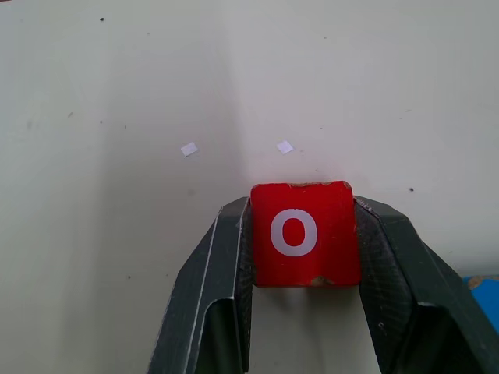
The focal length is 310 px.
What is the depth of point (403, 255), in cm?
6.5
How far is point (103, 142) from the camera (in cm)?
12.4
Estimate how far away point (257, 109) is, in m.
0.124
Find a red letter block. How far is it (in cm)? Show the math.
Position in the image: (304, 222)
Endpoints: (303, 184), (307, 285)
Size in the image = sqrt((307 - 303)**2 + (285 - 184)**2) = 101 px
Physical size ~ 3.0 cm
Distance from the camera = focal length * physical size / size in the image = 310 * 3.0 / 101 = 9.2 cm
